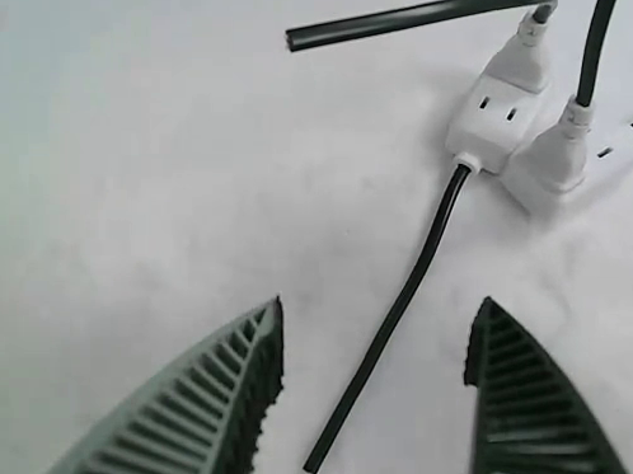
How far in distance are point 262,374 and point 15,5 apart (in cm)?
31.1

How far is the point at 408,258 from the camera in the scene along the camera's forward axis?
236mm

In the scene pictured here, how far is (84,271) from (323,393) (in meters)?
0.111

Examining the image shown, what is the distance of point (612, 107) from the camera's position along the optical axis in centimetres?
26.9

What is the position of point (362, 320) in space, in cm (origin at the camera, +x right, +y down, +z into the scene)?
(1.8, 3.3, 22.4)

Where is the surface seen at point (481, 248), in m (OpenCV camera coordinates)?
(0.068, 0.005, 0.237)

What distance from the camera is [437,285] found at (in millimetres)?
230

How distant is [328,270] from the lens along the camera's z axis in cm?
23.5

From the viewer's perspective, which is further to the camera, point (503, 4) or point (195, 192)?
point (195, 192)

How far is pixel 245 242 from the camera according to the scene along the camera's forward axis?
0.243m

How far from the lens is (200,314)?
0.228 metres

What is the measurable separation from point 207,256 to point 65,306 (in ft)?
0.195

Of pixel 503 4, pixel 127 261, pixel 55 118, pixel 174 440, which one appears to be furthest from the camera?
pixel 55 118

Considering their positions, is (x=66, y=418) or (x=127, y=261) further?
(x=127, y=261)

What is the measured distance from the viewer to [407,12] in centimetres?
14.4

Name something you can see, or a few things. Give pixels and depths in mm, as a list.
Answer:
- white outlet socket [492,115]: 246 mm

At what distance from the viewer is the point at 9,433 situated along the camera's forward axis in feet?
0.688

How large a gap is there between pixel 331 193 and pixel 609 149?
0.379ft
